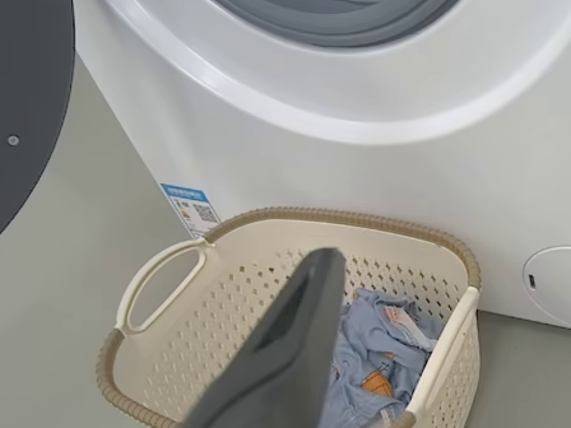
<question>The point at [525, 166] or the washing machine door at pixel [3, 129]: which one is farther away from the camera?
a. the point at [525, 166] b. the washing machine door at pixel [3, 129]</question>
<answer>b</answer>
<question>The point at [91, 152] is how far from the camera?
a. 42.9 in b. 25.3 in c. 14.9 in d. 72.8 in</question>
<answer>a</answer>
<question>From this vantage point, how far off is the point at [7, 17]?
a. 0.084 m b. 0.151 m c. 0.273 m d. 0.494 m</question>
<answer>d</answer>
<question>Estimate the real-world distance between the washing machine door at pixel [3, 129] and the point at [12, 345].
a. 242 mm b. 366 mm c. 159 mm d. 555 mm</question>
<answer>b</answer>
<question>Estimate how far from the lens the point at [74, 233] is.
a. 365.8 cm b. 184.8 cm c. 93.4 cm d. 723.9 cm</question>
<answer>c</answer>
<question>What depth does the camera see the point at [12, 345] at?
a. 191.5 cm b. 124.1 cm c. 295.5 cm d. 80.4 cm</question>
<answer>d</answer>
